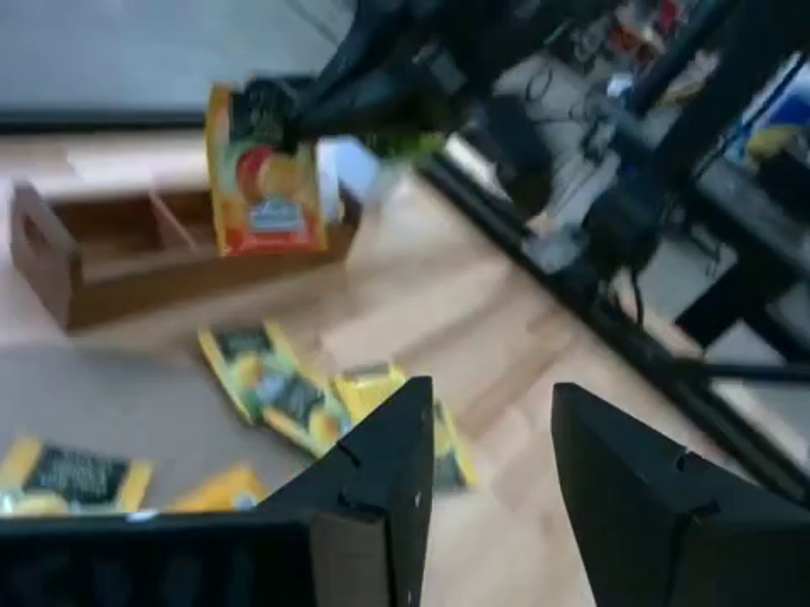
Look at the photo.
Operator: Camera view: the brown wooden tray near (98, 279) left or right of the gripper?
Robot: Left, as far as I can tell.
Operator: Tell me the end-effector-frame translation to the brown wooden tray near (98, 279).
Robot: Shift 21.7 centimeters left, 3.7 centimeters down and 20.8 centimeters forward.
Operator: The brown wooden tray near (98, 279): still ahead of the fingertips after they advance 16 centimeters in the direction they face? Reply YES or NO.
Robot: YES.
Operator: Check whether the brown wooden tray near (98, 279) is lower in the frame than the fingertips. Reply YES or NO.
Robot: NO.
